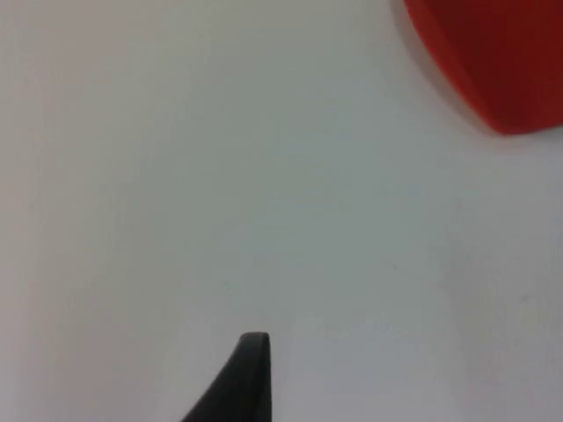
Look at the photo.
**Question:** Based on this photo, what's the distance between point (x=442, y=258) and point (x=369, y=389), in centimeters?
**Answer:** 12.6

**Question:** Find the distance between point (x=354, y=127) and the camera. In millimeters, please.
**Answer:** 518

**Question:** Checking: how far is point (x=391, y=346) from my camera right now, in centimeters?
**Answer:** 41.8

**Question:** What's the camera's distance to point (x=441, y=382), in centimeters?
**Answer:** 40.6

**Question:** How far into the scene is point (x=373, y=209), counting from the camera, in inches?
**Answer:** 18.7

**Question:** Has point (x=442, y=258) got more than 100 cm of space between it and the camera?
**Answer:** No.

